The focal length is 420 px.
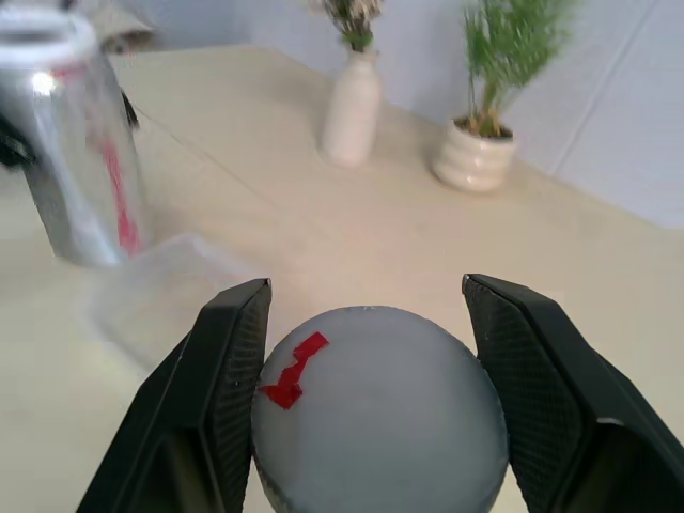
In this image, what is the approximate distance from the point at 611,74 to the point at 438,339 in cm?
62.6

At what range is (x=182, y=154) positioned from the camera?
1.715ft

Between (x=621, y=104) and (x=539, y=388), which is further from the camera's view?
(x=621, y=104)

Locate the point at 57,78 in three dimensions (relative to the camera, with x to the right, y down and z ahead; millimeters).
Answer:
(-115, -72, 172)

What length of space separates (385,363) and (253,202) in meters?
0.408

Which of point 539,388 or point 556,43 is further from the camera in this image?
point 556,43

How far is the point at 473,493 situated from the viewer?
0.069 meters

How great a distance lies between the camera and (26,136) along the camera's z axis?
0.608 feet

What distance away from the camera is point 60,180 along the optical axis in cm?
20.0

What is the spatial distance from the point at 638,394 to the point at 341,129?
0.524 meters

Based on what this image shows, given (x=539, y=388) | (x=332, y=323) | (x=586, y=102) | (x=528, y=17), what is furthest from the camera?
(x=586, y=102)

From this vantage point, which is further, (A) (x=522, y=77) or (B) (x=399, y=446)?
(A) (x=522, y=77)

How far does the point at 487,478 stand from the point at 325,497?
2.8cm

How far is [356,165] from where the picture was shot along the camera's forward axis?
1.878 ft

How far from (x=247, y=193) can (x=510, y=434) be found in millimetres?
435

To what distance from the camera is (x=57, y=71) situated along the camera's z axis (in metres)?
0.171

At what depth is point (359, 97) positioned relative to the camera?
1.724 ft

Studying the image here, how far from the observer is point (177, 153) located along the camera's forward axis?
52.3 centimetres

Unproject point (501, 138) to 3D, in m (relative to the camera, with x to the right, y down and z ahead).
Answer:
(0.215, -0.151, 0.551)

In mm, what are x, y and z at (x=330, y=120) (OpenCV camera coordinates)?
(-8, -176, 555)

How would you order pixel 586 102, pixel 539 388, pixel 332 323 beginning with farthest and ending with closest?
pixel 586 102 → pixel 332 323 → pixel 539 388

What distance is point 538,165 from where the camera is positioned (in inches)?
25.89
